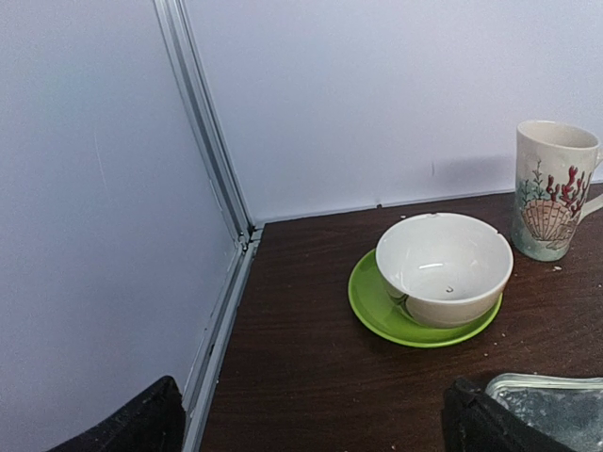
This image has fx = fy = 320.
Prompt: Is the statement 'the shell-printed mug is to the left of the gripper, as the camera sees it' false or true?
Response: False

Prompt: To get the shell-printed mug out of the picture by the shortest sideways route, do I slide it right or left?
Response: Right

